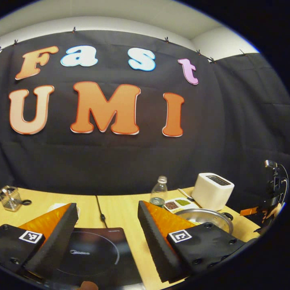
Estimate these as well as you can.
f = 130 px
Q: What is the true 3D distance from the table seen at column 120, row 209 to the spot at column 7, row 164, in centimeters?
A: 77.6 cm
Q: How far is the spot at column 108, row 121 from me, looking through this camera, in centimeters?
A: 60.6 cm
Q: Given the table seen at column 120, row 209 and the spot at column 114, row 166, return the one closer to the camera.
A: the table seen at column 120, row 209
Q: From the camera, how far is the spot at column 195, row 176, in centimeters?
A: 89.9 cm
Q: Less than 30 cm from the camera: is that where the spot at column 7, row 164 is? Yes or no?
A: no
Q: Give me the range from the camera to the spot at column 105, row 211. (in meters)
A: 0.505 m
